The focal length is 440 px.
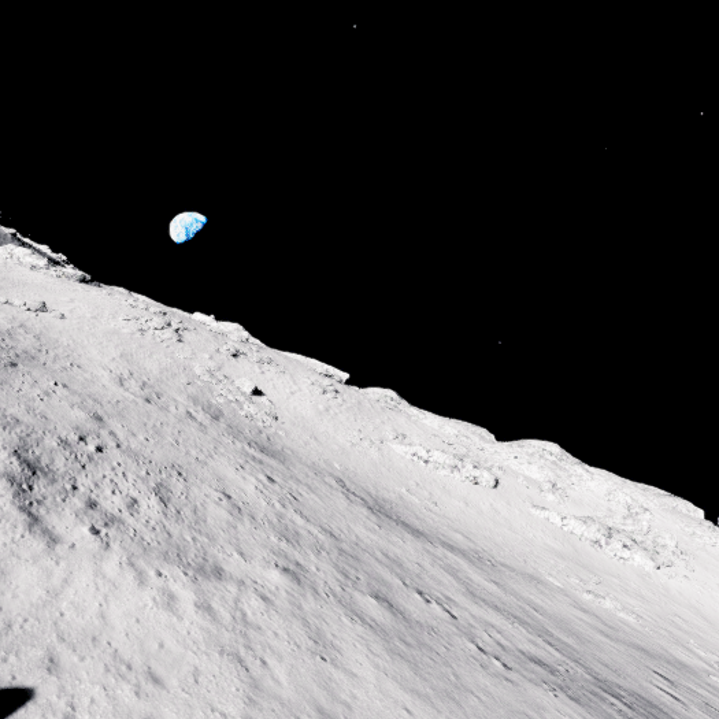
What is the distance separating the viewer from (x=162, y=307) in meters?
67.4

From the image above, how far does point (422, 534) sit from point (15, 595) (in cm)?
2607

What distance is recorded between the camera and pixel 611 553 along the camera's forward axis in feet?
145

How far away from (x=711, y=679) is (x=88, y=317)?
5761 cm

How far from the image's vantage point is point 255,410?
4223 centimetres

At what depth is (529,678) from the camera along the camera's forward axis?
16568 mm

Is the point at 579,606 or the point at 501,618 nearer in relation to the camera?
the point at 501,618

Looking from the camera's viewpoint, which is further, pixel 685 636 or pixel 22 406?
pixel 685 636

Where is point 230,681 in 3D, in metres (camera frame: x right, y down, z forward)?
(-3.07, 7.60, 10.72)

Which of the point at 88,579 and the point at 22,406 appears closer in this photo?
the point at 88,579

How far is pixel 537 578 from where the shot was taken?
113 feet

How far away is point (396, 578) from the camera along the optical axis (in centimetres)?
2060

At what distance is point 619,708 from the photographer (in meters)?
17.6

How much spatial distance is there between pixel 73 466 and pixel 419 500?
30.6 m

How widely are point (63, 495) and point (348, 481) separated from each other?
24.8m

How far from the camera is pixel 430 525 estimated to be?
36.0m

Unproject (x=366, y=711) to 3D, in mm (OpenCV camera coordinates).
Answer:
(138, 8806, 11572)

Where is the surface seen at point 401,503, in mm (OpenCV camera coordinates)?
(3549, 12290, 38628)

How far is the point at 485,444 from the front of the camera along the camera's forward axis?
65166 millimetres

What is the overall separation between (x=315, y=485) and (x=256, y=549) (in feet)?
44.4

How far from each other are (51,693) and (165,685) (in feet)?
7.26

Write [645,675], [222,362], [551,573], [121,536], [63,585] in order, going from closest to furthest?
[63,585] → [121,536] → [645,675] → [551,573] → [222,362]

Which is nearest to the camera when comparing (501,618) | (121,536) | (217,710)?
(217,710)
